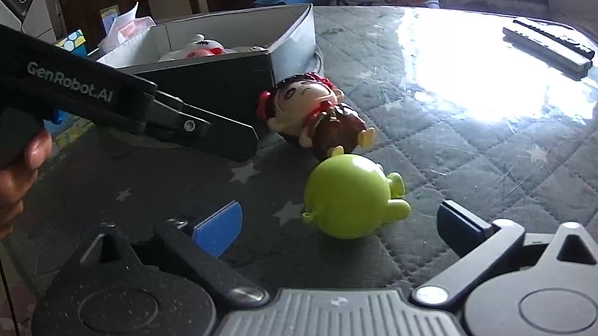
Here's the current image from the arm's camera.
Once the picture is rotated 180 degrees, which would have the larger top-origin y pixel value, the round toy or the doll?
the doll
Would the quilted table cover at [486, 155] be right of centre in a horizontally flipped copy of this image?
no
Would nudging the camera rightward bring the quilted table cover at [486, 155] closer to the middle of the view?
yes
